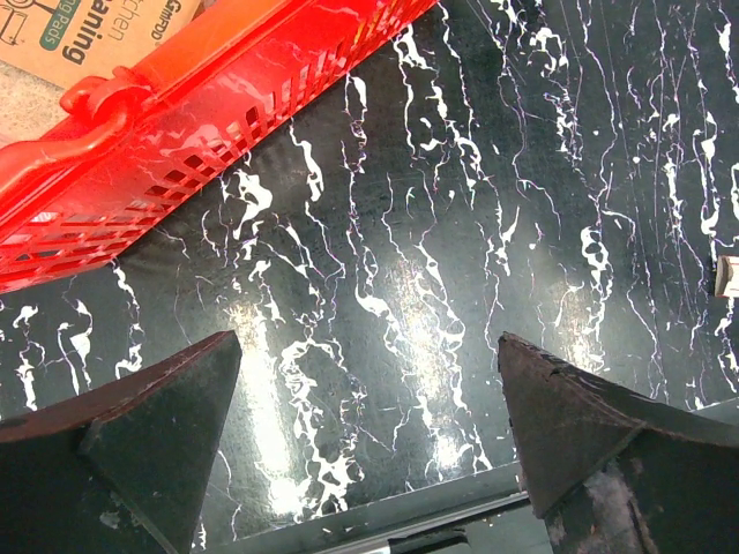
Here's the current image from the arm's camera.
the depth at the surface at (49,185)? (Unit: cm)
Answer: Around 14.9 centimetres.
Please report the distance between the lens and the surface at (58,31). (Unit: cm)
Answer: That's 21.2 centimetres.
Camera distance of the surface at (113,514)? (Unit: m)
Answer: Close to 0.078 metres.
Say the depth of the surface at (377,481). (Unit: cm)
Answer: Around 40.5 centimetres.
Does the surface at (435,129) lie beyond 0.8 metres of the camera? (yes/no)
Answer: no
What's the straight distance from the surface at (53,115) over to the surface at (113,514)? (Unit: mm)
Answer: Around 211 millimetres, point to point.
